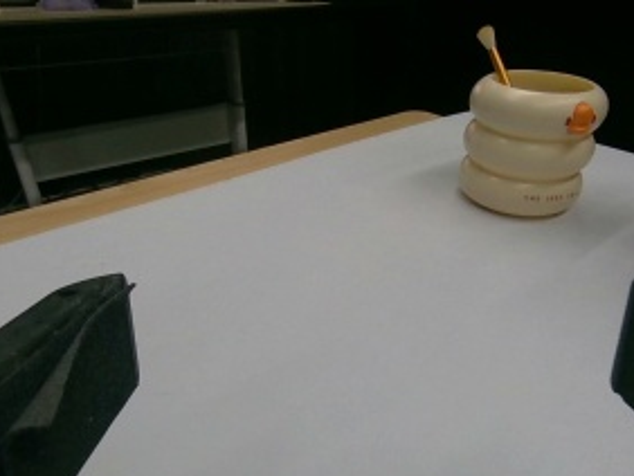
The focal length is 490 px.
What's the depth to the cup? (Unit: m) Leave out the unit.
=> 0.367
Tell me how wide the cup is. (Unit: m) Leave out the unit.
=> 0.099
